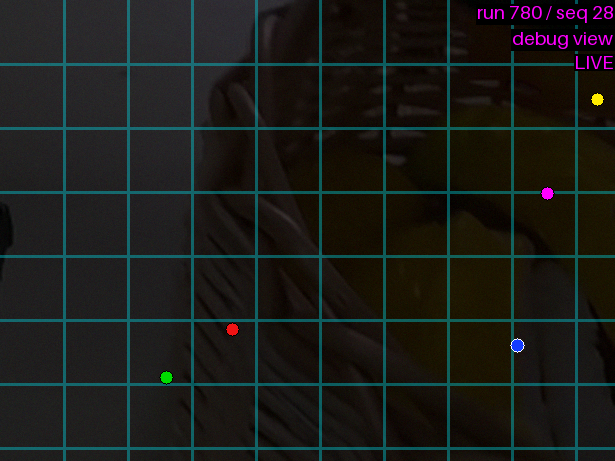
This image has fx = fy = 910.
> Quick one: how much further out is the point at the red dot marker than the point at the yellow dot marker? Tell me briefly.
Roughly 3.1 cm farther from the camera.
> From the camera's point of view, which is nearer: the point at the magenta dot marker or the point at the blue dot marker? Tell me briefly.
Closer: the point at the blue dot marker
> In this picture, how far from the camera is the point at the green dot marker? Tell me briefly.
Depth: 24.2 cm.
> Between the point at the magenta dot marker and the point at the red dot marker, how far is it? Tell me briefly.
It's about 10.2 cm.
